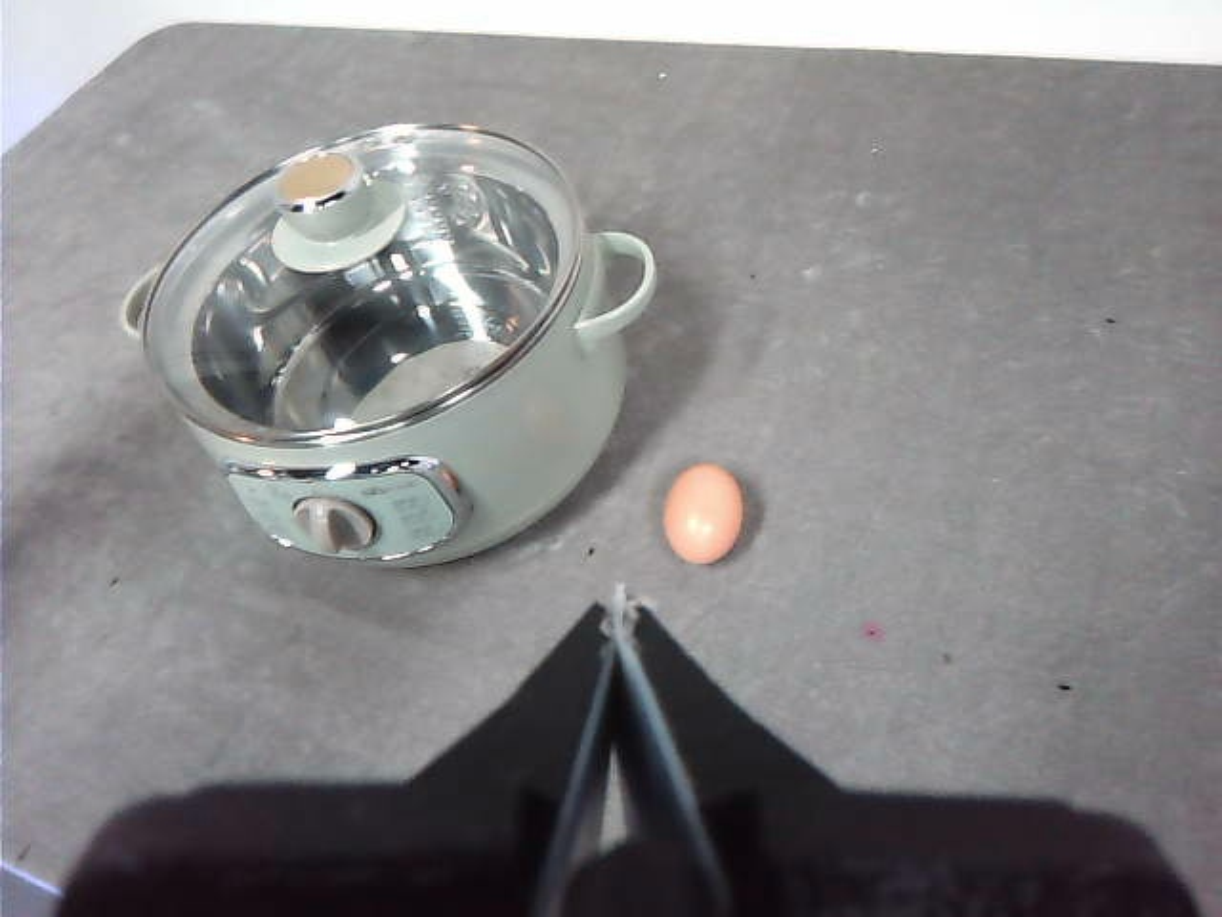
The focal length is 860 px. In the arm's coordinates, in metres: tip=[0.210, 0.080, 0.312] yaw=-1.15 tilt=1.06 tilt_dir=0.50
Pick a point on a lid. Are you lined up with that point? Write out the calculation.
Lid: pixel (392, 266)
Spot straight below the gripper: below the image
Error right in the image ≈ -0.167 m
Error up in the image ≈ 0.349 m
Image right, in the arm's axes = (cos(yaw), sin(yaw)) = (cos(-1.15), sin(-1.15)) = (0.408, -0.913)
Image up, in the arm's axes = (-sin(yaw), cos(yaw)) = (0.913, 0.408)
Move = error right × image right + error up × image up = -0.167 × (0.408, -0.913) + 0.349 × (0.913, 0.408) = (0.251, 0.295) m
Target = tip + move = (0.210, 0.080) + (0.251, 0.295) = (0.461, 0.375) m
Length of the move = √(0.251² + 0.295²) = 0.387 m
Lined up (within 0.02 m)? 0.387 ≥ 0.02, so no
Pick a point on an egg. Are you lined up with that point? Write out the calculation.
Egg: pixel (701, 516)
Spot straight below the gripper: below the image
Error right in the image ≈ 0.006 m
Error up in the image ≈ 0.195 m
Image right, in the arm's axes = (cos(yaw), sin(yaw)) = (cos(-1.15), sin(-1.15)) = (0.408, -0.913)
Image up, in the arm's axes = (-sin(yaw), cos(yaw)) = (0.913, 0.408)
Move = error right × image right + error up × image up = 0.006 × (0.408, -0.913) + 0.195 × (0.913, 0.408) = (0.180, 0.074) m
Target = tip + move = (0.210, 0.080) + (0.180, 0.074) = (0.390, 0.154) m
Length of the move = √(0.180² + 0.074²) = 0.195 m
Lined up (within 0.02 m)? 0.195 ≥ 0.02, so no
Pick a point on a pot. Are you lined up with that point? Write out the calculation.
Pot: pixel (384, 342)
Spot straight below the gripper: below the image
Error right in the image ≈ -0.185 m
Error up in the image ≈ 0.331 m
Image right, in the arm's axes = (cos(yaw), sin(yaw)) = (cos(-1.15), sin(-1.15)) = (0.408, -0.913)
Image up, in the arm's axes = (-sin(yaw), cos(yaw)) = (0.913, 0.408)
Move = error right × image right + error up × image up = -0.185 × (0.408, -0.913) + 0.331 × (0.913, 0.408) = (0.227, 0.304) m
Target = tip + move = (0.210, 0.080) + (0.227, 0.304) = (0.437, 0.384) m
Length of the move = √(0.227² + 0.304²) = 0.379 m
Lined up (within 0.02 m)? 0.379 ≥ 0.02, so no
